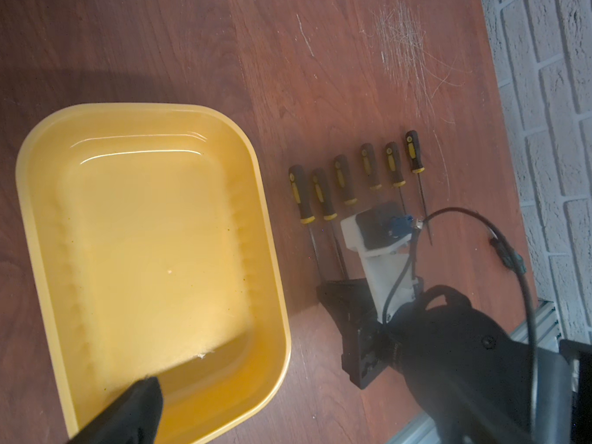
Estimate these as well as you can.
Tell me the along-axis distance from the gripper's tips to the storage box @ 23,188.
About 10.9 centimeters.
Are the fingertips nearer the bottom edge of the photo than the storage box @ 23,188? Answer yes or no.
Yes.
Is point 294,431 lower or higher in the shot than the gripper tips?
Lower.
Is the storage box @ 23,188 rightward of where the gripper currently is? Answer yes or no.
No.
